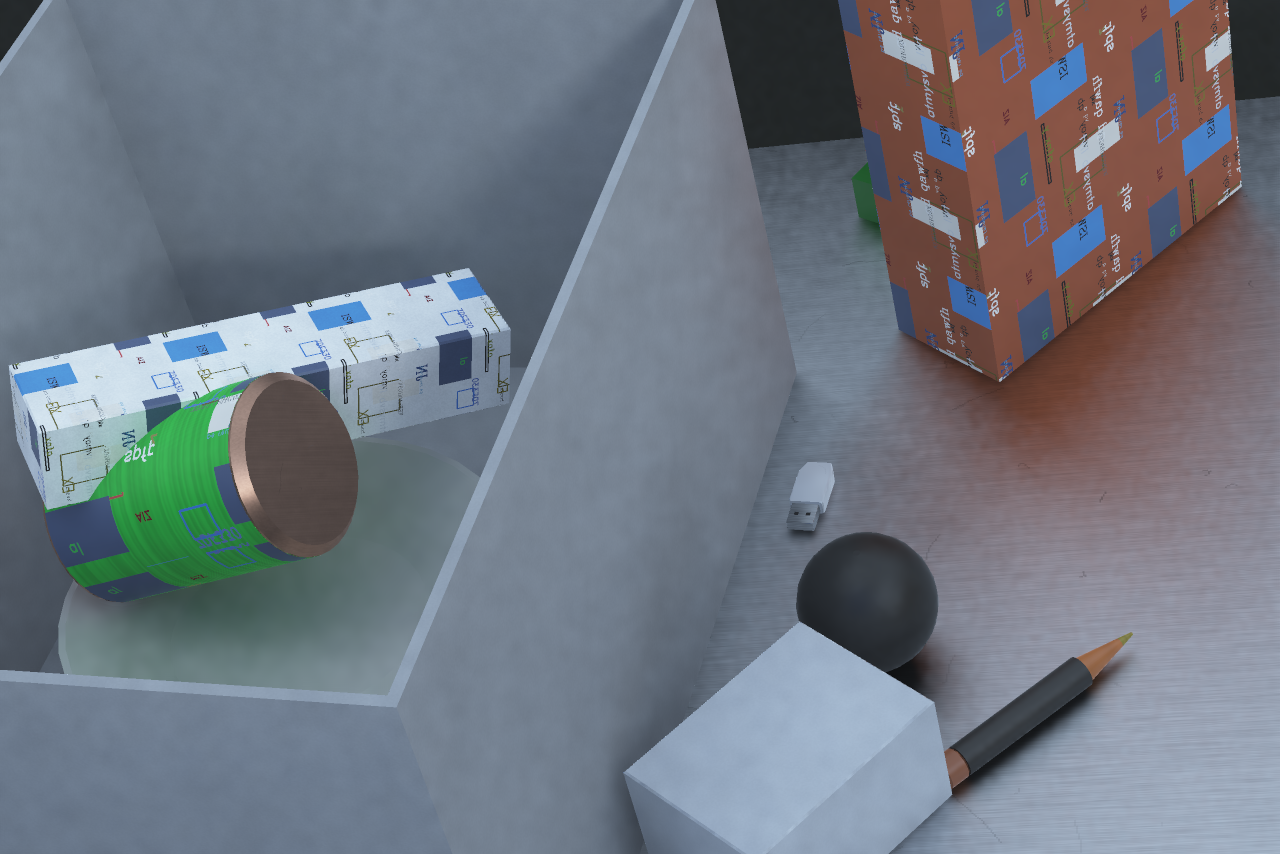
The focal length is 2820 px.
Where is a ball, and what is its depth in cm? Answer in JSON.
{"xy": [870, 598], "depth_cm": 109.8}
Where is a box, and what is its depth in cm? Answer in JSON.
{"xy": [323, 343], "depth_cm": 113.8}
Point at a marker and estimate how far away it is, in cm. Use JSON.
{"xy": [1027, 711], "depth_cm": 108.9}
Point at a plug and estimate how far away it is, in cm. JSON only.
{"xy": [810, 495], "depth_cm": 121.0}
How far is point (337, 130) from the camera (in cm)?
124.8
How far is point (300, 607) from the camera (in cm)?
115.8
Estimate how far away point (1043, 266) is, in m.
1.236
